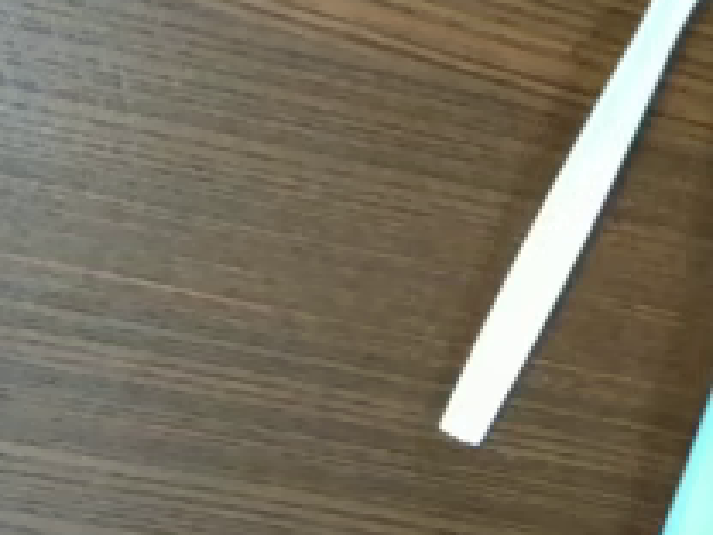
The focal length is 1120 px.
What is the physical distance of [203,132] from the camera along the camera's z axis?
0.736ft

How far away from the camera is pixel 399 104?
0.22 m

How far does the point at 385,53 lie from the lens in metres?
0.22

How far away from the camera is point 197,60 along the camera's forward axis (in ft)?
0.73

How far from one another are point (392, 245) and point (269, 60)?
0.145ft

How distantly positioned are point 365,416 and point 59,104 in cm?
8.5

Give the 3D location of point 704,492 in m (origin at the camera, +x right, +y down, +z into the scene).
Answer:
(0.070, 0.045, 0.219)

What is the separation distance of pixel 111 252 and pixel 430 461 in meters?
0.07

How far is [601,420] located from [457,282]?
41 mm

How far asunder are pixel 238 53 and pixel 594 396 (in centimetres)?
9.9

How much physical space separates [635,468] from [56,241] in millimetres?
123

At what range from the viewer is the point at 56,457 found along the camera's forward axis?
228 mm

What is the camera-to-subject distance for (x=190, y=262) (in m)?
0.23

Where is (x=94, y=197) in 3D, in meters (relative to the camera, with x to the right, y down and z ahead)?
(-0.050, -0.014, 0.226)

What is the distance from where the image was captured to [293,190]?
0.22 m

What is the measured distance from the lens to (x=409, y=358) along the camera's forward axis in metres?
0.23

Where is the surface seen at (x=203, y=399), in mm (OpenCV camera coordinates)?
(-29, 26, 227)

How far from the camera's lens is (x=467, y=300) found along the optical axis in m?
0.22
